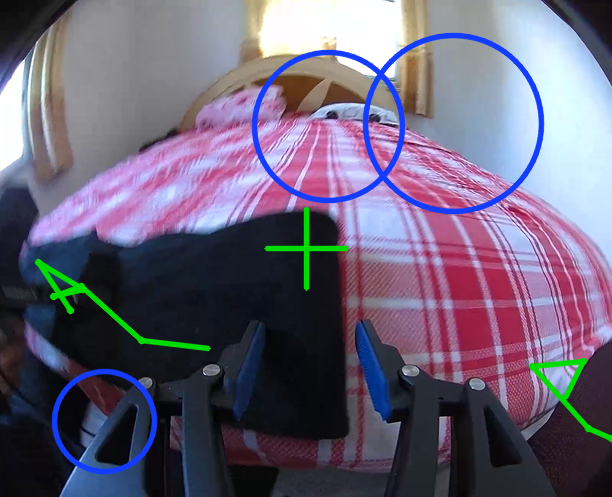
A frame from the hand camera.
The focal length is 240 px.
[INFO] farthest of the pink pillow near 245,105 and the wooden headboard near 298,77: The wooden headboard.
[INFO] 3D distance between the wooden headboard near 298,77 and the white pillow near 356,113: 58.1cm.
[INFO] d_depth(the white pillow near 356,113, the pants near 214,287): 107.4cm.
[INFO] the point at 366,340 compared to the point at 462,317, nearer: The point at 366,340.
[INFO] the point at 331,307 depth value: 12.3cm.
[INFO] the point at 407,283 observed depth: 15.4cm.
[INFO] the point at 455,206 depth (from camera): 22.4cm.
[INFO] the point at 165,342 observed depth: 12.0cm.
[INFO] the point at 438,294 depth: 14.7cm.
